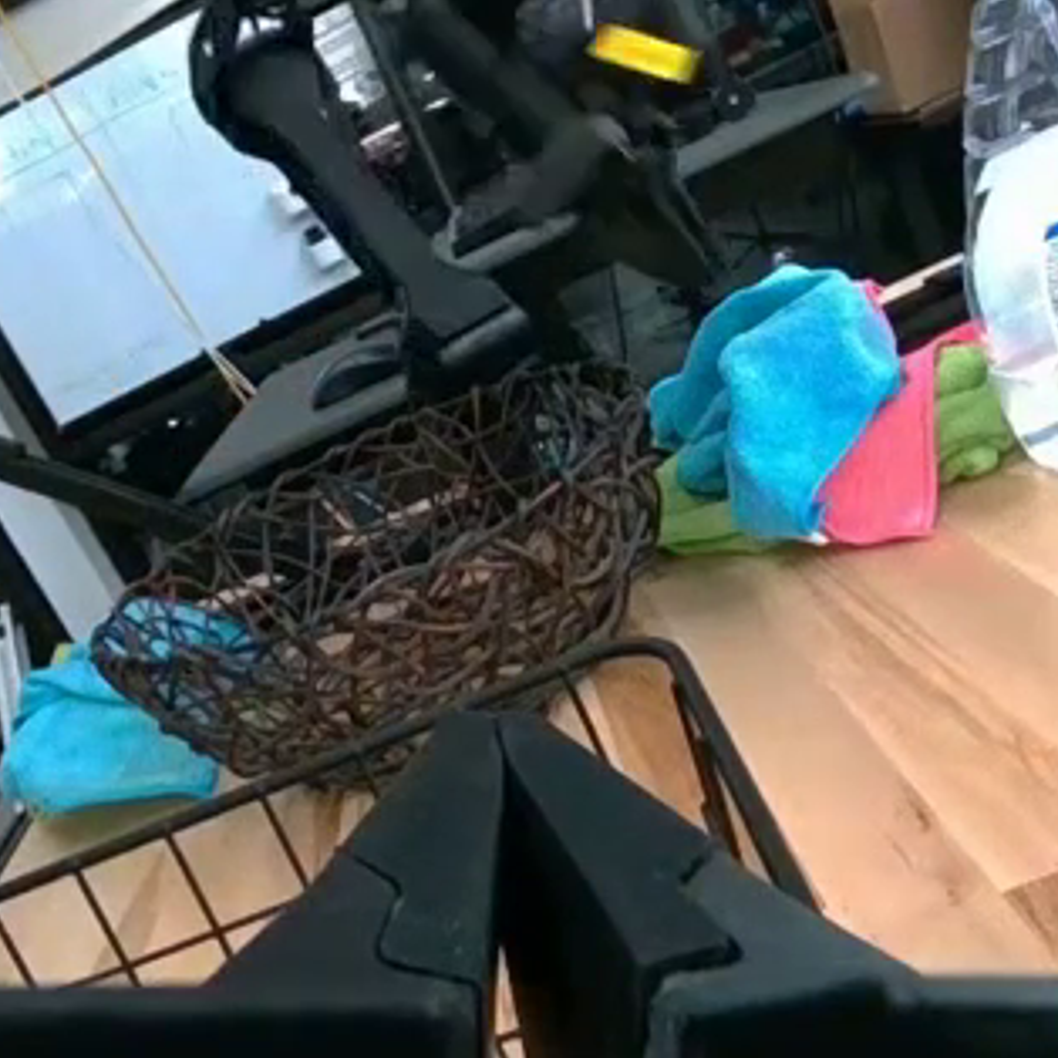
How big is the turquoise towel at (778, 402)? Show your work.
Actual size ≈ 12.7 cm
Endpoints: (711, 494), (861, 291)
Size in the image = √((861 − 711)² + (494 − 291)²) = 252 px
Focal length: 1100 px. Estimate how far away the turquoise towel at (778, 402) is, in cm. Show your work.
Distance = focal length × actual size / size in the image = 1100 × 12.7 / 252 = 55.4 cm
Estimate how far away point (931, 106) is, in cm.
227.5
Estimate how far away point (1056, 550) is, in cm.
44.4
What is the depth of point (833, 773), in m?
0.39
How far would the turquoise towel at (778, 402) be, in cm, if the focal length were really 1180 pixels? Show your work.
Distance = focal length × actual size / size in the image = 1180 × 12.7 / 252 = 59.5 cm
